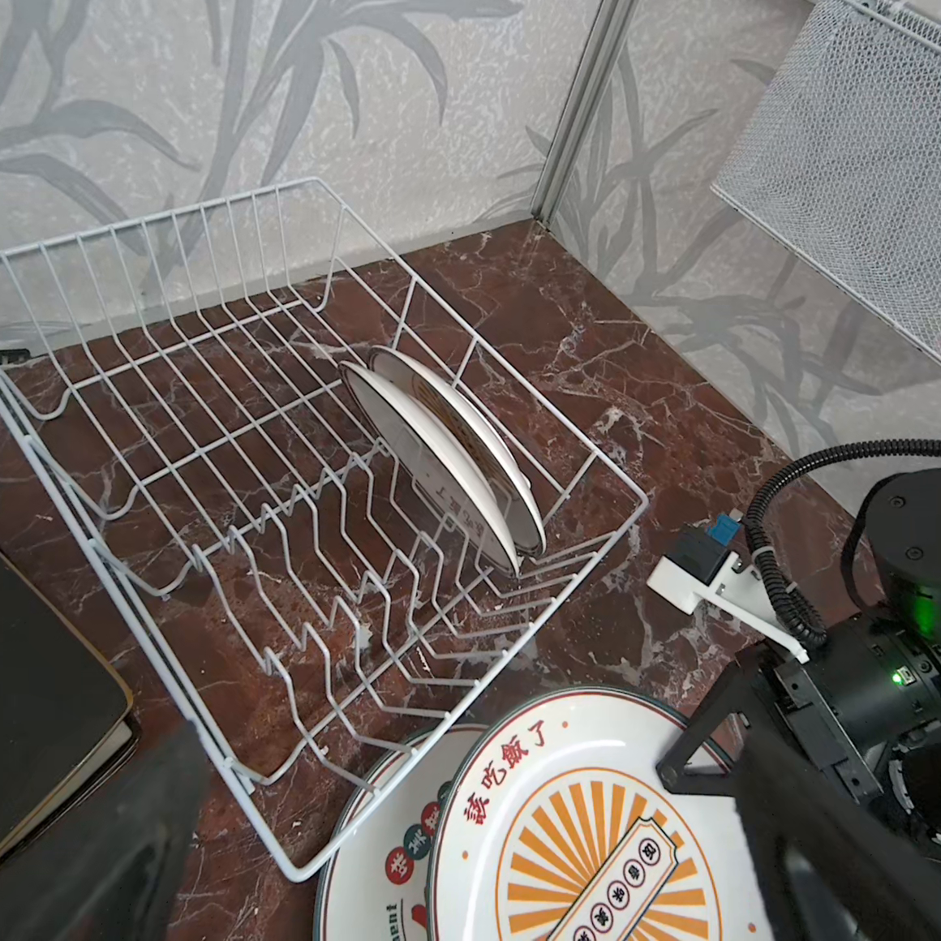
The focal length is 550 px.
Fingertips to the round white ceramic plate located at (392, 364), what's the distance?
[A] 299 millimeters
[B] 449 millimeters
A
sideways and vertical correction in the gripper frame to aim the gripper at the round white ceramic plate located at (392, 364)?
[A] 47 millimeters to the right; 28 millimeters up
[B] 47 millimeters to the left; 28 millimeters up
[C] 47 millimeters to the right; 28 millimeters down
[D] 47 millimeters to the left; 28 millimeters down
D
